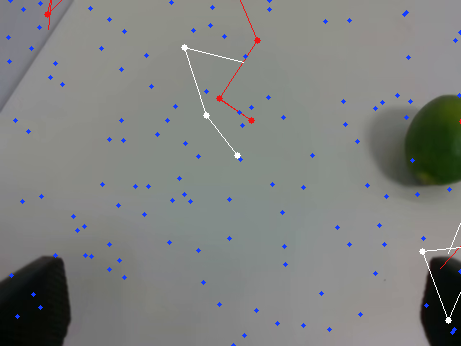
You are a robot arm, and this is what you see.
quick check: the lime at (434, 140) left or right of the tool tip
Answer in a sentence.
It's right for the lime at (434, 140).

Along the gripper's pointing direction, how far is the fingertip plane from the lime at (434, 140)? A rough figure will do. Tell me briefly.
About 18 cm, forward only.

